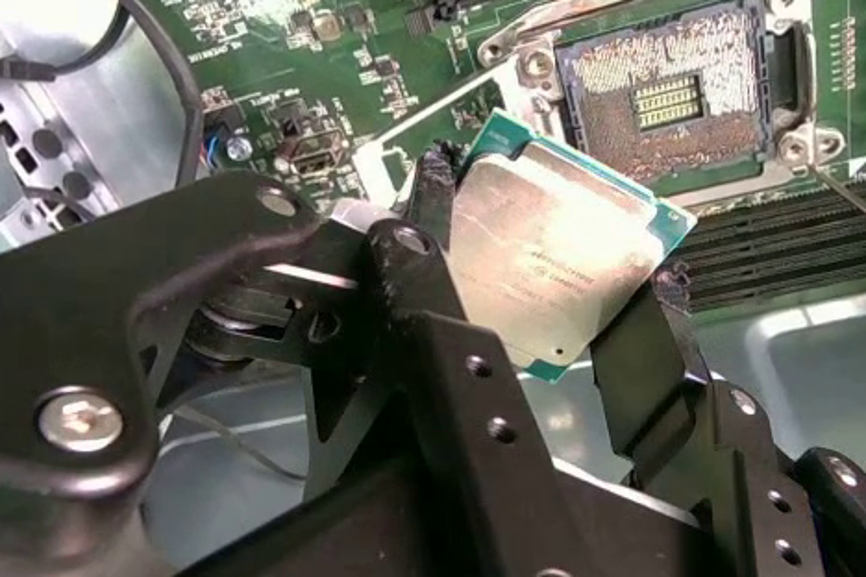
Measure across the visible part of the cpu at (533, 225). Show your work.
Physical size ≈ 4.5 cm
Opposite edges: (457, 156), (623, 306)
Apparent size = √((623 - 457)² + (306 - 156)²) = 224 px
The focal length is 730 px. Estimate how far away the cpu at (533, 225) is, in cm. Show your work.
Distance = focal length · physical size / apparent size = 730 · 4.5 / 224 = 14.7 cm
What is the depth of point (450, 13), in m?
0.20
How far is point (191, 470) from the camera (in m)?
0.29
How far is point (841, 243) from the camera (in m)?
0.25
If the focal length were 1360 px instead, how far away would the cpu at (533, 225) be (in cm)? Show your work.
Distance = focal length · physical size / apparent size = 1360 · 4.5 / 224 = 27.3 cm
